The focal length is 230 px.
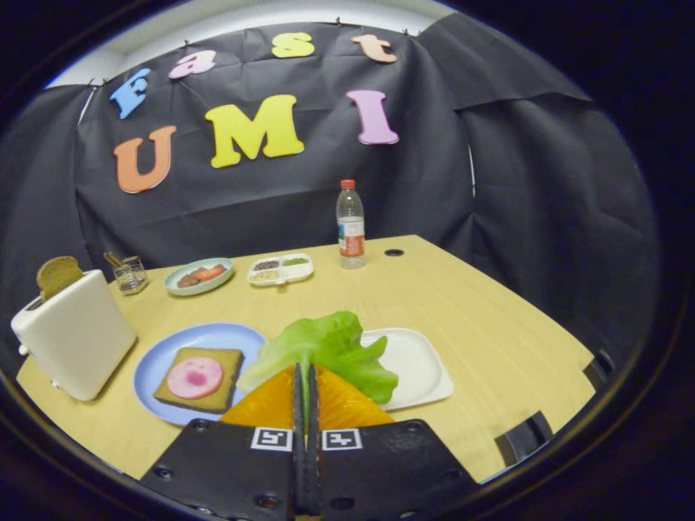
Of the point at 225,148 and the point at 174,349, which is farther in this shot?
the point at 225,148

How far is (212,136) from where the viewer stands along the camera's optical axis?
65.4cm

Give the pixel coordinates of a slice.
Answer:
(57,276)

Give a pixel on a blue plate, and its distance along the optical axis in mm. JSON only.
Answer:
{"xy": [153, 369], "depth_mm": 202}

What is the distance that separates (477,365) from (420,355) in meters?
0.082

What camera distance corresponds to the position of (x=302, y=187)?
0.813m

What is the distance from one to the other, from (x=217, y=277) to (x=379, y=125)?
851mm

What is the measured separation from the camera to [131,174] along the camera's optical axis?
0.564 metres

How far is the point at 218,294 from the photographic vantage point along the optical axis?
0.471 metres

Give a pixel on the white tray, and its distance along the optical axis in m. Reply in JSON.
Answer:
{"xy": [418, 365], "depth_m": 0.247}

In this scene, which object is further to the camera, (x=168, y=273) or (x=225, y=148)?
(x=225, y=148)

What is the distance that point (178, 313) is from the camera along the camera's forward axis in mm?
379

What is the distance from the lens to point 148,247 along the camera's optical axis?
2.230 feet

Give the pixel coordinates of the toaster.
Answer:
[75, 334]

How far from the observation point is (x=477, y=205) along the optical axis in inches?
34.50

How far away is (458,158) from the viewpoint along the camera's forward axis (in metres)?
0.831

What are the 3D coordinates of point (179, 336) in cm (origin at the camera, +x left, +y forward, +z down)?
(25.7, 27.3, 13.7)

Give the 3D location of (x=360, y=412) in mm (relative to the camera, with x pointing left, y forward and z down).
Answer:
(-8, 81, 76)

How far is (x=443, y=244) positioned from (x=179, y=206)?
1.116 m

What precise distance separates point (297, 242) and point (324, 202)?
20.3cm

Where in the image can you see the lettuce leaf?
(329, 349)

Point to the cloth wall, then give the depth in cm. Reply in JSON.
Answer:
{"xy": [280, 195], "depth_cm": 80.2}
